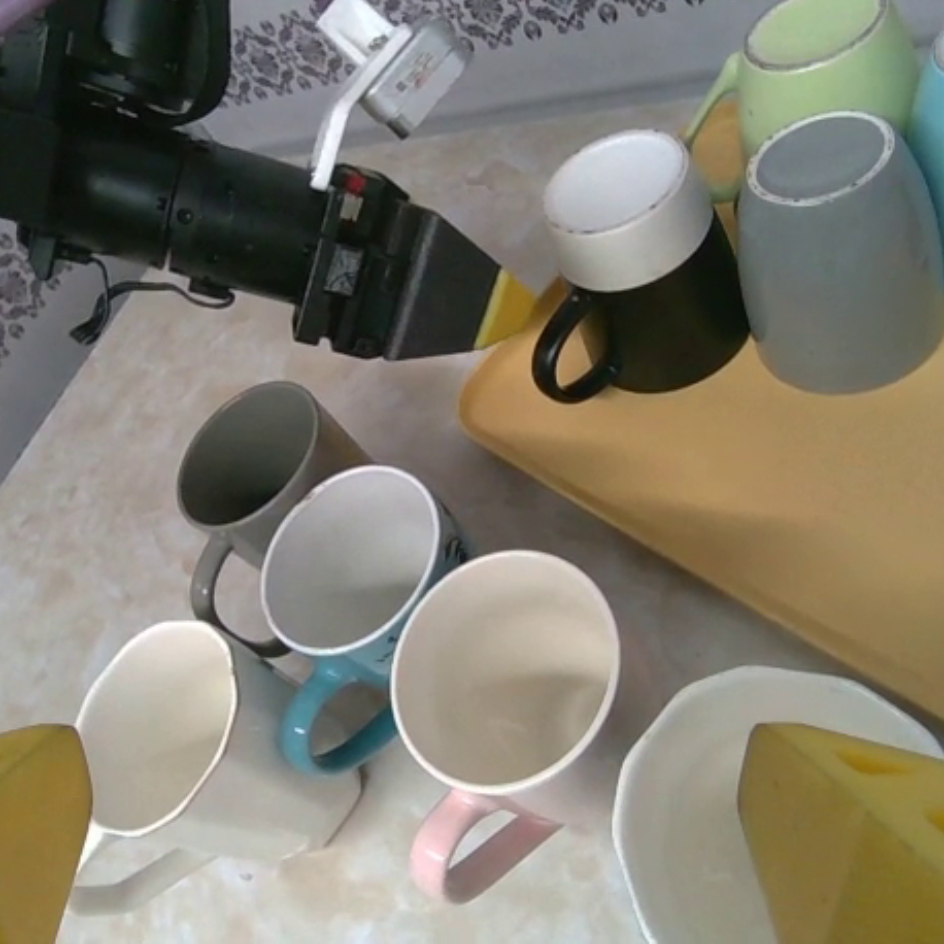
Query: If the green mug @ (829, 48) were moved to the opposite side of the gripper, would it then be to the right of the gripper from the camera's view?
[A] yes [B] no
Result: B
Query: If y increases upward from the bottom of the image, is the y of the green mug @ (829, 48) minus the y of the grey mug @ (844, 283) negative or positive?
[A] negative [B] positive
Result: B
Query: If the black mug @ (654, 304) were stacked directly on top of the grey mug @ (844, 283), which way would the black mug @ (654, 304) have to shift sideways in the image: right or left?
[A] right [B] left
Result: A
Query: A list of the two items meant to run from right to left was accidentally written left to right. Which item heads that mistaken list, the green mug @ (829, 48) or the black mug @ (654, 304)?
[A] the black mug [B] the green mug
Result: A
